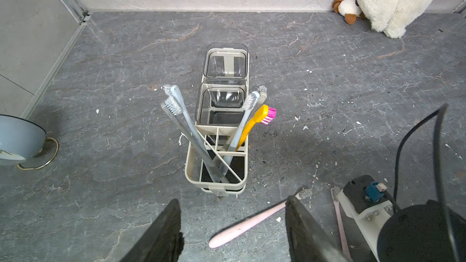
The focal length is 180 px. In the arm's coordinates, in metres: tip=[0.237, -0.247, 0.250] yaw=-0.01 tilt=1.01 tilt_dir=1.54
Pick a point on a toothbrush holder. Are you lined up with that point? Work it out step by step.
Toothbrush holder: at (188, 162)
Spot straight below the gripper: (230, 219)
Offset right in the image ≈ -0.056 m
Offset up in the image ≈ 0.058 m
Image right, in the arm's axes = (cos(yaw), sin(yaw)) = (cos(-0.01), sin(-0.01)) = (1.000, -0.010)
Image up, in the arm's axes = (-sin(yaw), cos(yaw)) = (0.010, 1.000)
Move = offset right × image right + offset up × image up = -0.056 × (1.000, -0.010) + 0.058 × (0.010, 1.000) = (-0.055, 0.059) m
New position = tip + move = (0.237, -0.247) + (-0.055, 0.059) = (0.182, -0.188) m
Length of the move = √((-0.055)² + 0.059²) = 0.081 m
Lined up (within 0.02 m)? 0.081 ≥ 0.02, so no
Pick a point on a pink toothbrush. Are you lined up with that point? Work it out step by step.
Pink toothbrush: at (243, 228)
Spot straight below the gripper: (230, 219)
Offset right in the image ≈ 0.020 m
Offset up in the image ≈ -0.012 m
Image right, in the arm's axes = (cos(yaw), sin(yaw)) = (cos(-0.01), sin(-0.01)) = (1.000, -0.010)
Image up, in the arm's axes = (-sin(yaw), cos(yaw)) = (0.010, 1.000)
Move = offset right × image right + offset up × image up = 0.020 × (1.000, -0.010) + (-0.012) × (0.010, 1.000) = (0.020, -0.012) m
New position = tip + move = (0.237, -0.247) + (0.020, -0.012) = (0.257, -0.259) m
Length of the move = √(0.020² + (-0.012)²) = 0.023 m
Lined up (within 0.02 m)? 0.023 ≥ 0.02, so no
